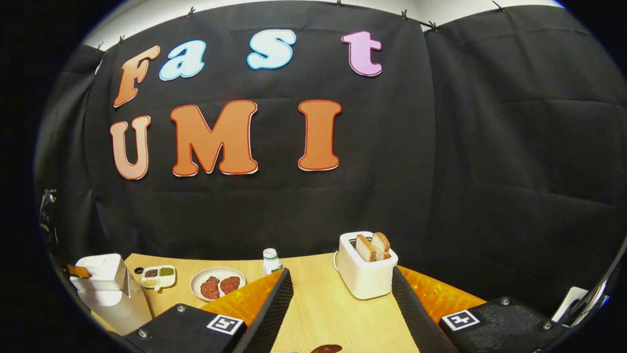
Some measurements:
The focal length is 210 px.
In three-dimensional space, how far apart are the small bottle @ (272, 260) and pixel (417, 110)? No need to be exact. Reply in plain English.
The small bottle @ (272, 260) and pixel (417, 110) are 825 mm apart.

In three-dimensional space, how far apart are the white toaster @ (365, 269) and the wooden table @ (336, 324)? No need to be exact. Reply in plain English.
The white toaster @ (365, 269) and the wooden table @ (336, 324) are 188 mm apart.

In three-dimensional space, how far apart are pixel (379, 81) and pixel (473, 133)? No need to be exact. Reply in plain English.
Pixel (379, 81) and pixel (473, 133) are 450 mm apart.

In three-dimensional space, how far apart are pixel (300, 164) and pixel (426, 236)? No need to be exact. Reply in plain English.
Pixel (300, 164) and pixel (426, 236) are 667 mm apart.

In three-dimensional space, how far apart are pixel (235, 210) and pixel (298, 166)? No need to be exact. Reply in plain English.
Pixel (235, 210) and pixel (298, 166) are 317 mm apart.

